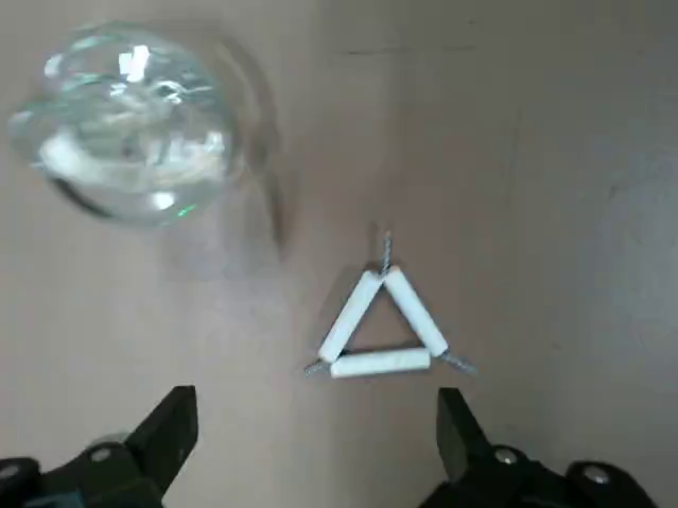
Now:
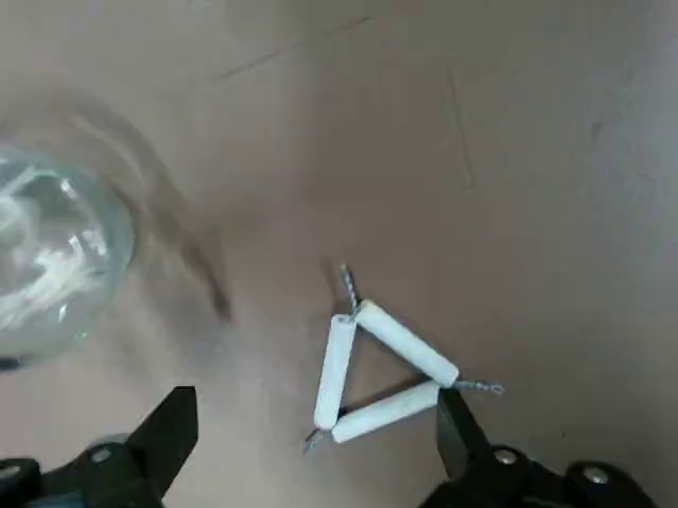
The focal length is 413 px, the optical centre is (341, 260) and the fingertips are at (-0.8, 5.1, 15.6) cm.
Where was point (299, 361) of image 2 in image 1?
[323, 300]
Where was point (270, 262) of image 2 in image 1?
[329, 212]
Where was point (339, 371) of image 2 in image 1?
[353, 318]
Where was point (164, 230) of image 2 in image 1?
[255, 159]
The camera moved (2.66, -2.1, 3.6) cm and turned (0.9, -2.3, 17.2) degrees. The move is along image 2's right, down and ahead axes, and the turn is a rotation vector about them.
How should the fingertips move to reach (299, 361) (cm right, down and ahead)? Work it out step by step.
Same point in image 1: (323, 300)
Lens distortion: small
Without the rotation = (323, 300) rotated by (-0.9, 2.3, -17.2) degrees = (353, 308)
Disparity in x = 353 − 299 = 54 px
Pixels from centre = 353 − 341 = 12 px
Depth = (focal length × move right − pixels from centre × move ahead) / disparity = (413 × 2.66 − 12 × 3.6) / 54 = (1098.58 − 43.2) / 54 = 1055.38 / 54 = 19.5 cm
Right of the camera = (x − centre x) × depth / focal length = (299 − 341) × 19.5 / 413 = -2.0 cm
Down from the camera = (y − centre y) × depth / focal length = (361 − 260) × 19.5 / 413 = 4.8 cm
Offset = (right, down, depth) − fingertips = (-2.0, 4.8, 19.5) − (-0.8, 5.1, 15.6) = (-1.2, -0.3, 3.9) cm
Between the fingers? no
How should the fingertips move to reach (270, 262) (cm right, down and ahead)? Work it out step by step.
Same point in image 1: (329, 212)
Lens distortion: small
Without the rotation = (329, 212) rotated by (-0.9, 2.3, -17.2) degrees = (333, 222)
Disparity in x = 333 − 270 = 63 px
Pixels from centre = 333 − 341 = -8 px
Depth = (focal length × move right − pixels from centre × move ahead) / disparity = (413 × 2.66 − (-8) × 3.6) / 63 = (1098.58 − (-28.8)) / 63 = 1127.38 / 63 = 17.9 cm
Right of the camera = (x − centre x) × depth / focal length = (270 − 341) × 17.9 / 413 = -3.1 cm
Down from the camera = (y − centre y) × depth / focal length = (262 − 260) × 17.9 / 413 = 0.1 cm
Offset = (right, down, depth) − fingertips = (-3.1, 0.1, 17.9) − (-0.8, 5.1, 15.6) = (-2.3, -5.0, 2.3) cm
Between the fingers? no
